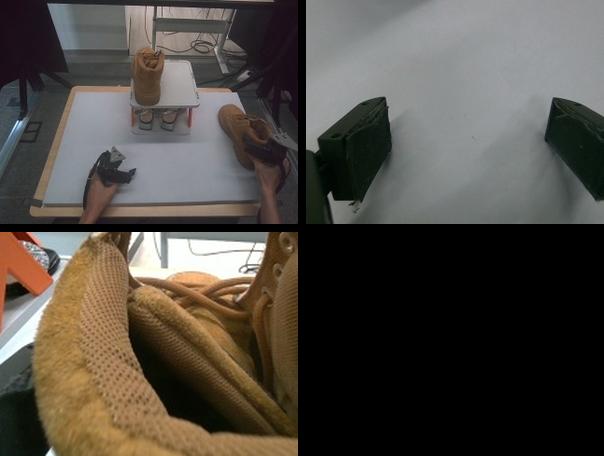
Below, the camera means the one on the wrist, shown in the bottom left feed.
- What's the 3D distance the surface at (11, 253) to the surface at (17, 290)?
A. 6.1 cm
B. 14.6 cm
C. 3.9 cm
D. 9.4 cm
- A
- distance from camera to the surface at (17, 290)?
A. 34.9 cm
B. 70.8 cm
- A
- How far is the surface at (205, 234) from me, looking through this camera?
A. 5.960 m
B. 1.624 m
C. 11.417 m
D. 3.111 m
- B
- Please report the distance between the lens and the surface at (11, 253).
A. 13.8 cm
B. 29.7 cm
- B
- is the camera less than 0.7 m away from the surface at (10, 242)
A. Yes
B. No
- A
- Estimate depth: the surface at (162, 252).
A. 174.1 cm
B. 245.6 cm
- A
